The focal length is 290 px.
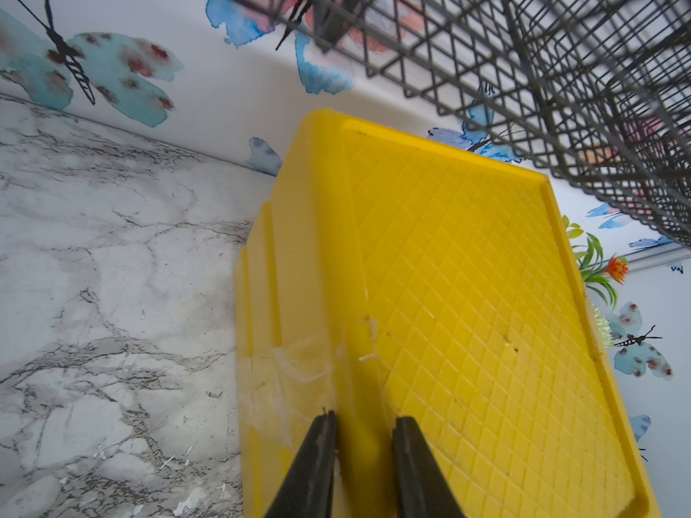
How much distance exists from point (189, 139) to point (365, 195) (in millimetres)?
269

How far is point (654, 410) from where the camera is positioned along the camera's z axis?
1.754ft

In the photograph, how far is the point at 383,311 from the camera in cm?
10.9

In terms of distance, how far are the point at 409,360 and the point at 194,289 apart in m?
0.242

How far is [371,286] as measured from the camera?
0.360 ft

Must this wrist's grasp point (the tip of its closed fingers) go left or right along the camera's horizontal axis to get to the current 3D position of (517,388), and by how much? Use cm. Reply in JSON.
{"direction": "right", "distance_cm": 7.4}

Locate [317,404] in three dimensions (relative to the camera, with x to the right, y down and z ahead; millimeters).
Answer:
(-10, 49, 104)

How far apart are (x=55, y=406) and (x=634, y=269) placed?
901mm

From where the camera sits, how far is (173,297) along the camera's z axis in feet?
0.896

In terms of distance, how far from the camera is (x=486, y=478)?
10.5 cm

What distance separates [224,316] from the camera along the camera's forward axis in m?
0.287

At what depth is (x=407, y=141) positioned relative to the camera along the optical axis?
0.144 metres

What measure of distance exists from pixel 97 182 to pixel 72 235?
50 millimetres

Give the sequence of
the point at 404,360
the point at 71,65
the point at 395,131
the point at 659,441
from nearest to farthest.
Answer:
the point at 404,360
the point at 395,131
the point at 71,65
the point at 659,441

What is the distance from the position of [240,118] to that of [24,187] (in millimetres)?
179

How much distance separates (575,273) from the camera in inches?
7.05

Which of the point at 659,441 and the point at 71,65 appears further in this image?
the point at 659,441

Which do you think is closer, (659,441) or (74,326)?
(74,326)

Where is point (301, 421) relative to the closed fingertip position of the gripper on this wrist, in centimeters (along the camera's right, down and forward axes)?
(-2.3, 1.1, 2.6)

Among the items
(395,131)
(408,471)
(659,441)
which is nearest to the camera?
(408,471)

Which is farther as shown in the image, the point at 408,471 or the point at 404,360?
the point at 404,360

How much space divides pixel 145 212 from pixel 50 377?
0.140 meters

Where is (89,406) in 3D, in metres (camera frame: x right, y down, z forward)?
(-0.192, 0.104, 0.227)

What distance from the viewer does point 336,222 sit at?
10.8 cm

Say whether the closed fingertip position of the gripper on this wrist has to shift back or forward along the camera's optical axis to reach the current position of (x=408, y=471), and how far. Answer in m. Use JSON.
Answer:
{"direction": "back", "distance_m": 0.026}

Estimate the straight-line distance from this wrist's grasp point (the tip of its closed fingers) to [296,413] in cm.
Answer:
4.1

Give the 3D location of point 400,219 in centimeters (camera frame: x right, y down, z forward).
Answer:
(2.5, -1.6, 12.8)
